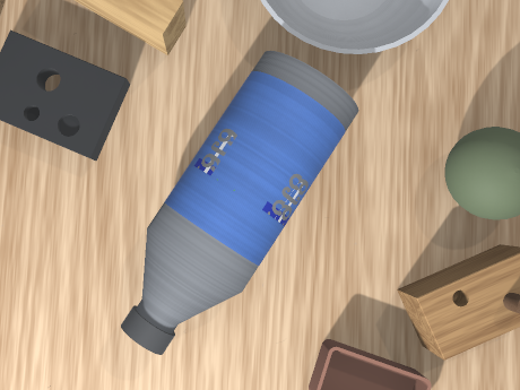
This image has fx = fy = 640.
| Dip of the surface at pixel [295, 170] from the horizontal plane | 35 degrees |
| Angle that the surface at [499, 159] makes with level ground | 22 degrees |
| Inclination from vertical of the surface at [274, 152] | 84 degrees |
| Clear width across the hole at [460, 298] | 1 cm |
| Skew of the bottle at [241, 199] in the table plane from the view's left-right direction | 57 degrees |
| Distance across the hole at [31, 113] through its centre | 1 cm |
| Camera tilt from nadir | 5 degrees |
